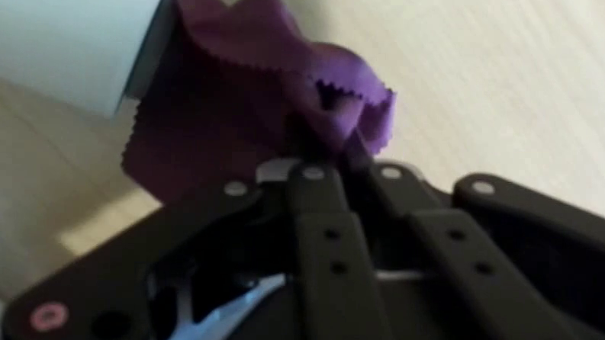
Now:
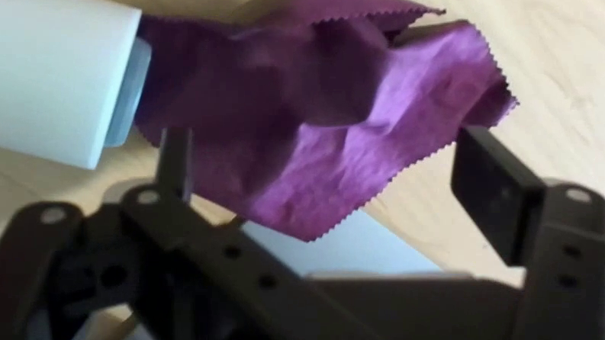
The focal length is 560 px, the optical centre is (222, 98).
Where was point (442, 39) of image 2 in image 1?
moved
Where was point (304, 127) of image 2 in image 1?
moved
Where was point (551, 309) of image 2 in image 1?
on the gripper
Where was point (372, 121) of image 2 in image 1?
moved
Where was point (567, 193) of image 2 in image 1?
on the gripper
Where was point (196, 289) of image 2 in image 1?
on the gripper
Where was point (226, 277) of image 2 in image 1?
on the gripper
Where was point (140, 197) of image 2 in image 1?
on the gripper
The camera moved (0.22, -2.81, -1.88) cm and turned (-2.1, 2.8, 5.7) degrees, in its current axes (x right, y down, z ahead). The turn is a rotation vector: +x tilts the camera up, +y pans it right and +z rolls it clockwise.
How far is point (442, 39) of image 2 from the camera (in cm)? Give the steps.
Same point in image 1: it moved, so can't triangulate
Estimated depth ≈ 24.3 cm
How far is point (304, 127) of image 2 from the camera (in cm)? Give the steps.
Same point in image 1: it moved, so can't triangulate
Estimated depth ≈ 24.7 cm
